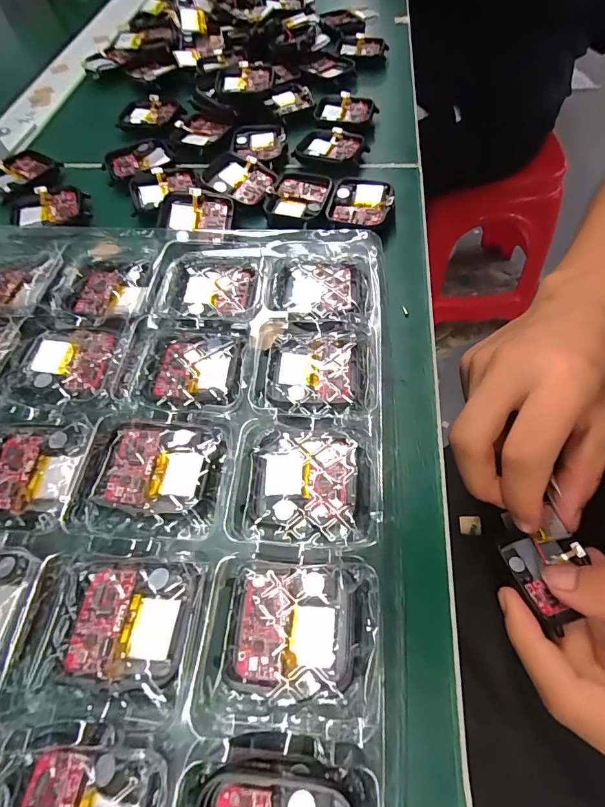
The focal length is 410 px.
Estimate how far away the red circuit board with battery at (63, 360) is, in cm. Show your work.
Edges: (21, 369), (109, 369)
Physical span ≈ 4.0 cm
Apparent span = 109 - 21 = 88 px
Depth = focal length · physical span / apparent span = 410 · 4.0 / 88 = 18.6 cm
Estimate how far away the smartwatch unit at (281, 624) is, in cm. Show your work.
Edges: (296, 565), (296, 700)
Physical span ≈ 4.5 cm
Apparent span = 700 - 565 = 135 px
Depth = focal length · physical span / apparent span = 410 · 4.5 / 135 = 13.7 cm
